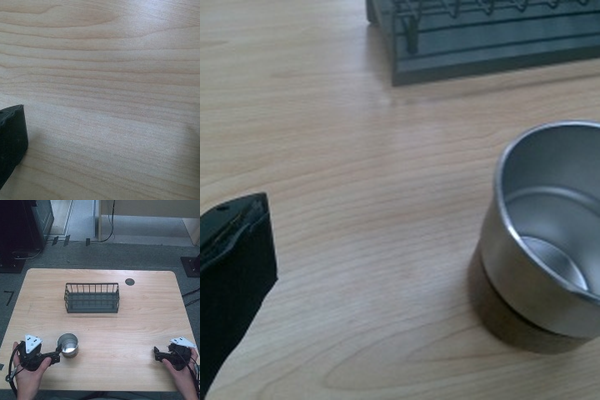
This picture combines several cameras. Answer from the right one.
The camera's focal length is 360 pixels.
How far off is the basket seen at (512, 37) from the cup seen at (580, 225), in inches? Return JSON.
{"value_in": 7.2}
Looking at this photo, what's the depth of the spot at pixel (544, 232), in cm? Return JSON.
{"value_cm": 19.7}
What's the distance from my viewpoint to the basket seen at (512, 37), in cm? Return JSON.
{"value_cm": 29.1}
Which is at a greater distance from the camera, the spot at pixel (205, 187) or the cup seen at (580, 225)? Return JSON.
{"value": "spot at pixel (205, 187)"}
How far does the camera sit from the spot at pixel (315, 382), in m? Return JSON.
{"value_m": 0.164}
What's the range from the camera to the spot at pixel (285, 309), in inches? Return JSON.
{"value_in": 7.2}
